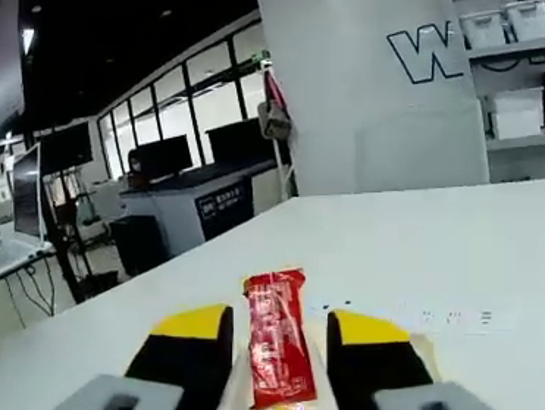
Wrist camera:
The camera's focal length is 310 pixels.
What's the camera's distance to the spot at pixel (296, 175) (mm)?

Looks like 2746 millimeters.

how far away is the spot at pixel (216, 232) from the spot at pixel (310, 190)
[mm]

My estimate is 925 millimeters.

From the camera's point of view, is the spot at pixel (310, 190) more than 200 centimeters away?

Yep

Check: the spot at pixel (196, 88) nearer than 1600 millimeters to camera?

Nope

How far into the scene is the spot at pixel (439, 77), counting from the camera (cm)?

Depth: 197.2 centimeters.

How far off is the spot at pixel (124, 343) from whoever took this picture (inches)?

16.6 inches.

